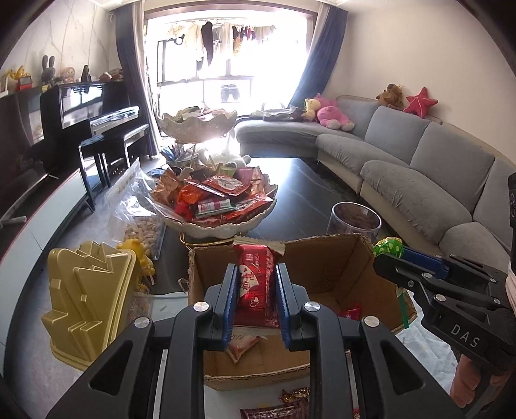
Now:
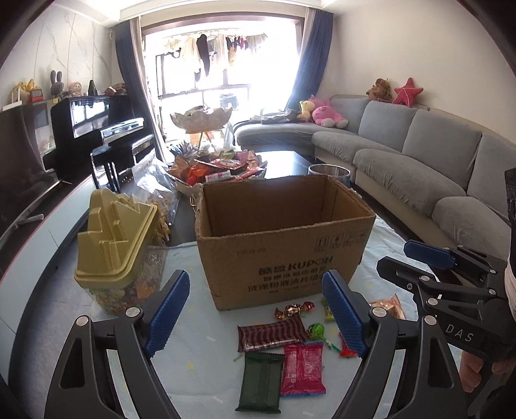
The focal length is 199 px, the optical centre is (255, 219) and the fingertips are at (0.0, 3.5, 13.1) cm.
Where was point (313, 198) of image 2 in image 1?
[338, 260]
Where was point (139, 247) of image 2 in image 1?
[118, 320]
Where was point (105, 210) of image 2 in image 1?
[66, 283]
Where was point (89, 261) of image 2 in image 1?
[61, 341]
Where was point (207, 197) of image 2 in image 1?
[199, 264]
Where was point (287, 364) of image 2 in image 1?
out of view
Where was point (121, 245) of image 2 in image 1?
[93, 331]
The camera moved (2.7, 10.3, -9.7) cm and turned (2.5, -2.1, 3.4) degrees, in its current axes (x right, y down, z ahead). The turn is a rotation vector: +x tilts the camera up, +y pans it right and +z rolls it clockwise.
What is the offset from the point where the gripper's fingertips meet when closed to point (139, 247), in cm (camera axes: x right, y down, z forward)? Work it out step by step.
Same point in image 1: (118, 320)
Lens distortion: too large to triangulate
Estimated depth: about 26.2 cm
Right of the camera: about -17.6 cm
Down from the camera: about 4.2 cm
Offset = (right, down, depth) - fingertips = (-17.6, 4.2, 26.2) - (0.0, 3.5, 13.1) = (-17.6, 0.7, 13.1) cm
Between the fingers? no
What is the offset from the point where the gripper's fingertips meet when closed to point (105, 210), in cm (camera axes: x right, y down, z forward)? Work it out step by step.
Same point in image 1: (66, 283)
Lens distortion: too large to triangulate
Estimated depth: about 23.6 cm
Right of the camera: about -22.6 cm
Down from the camera: about -1.3 cm
Offset = (right, down, depth) - fingertips = (-22.6, -1.3, 23.6) - (0.0, 3.5, 13.1) = (-22.6, -4.8, 10.5) cm
Between the fingers? no
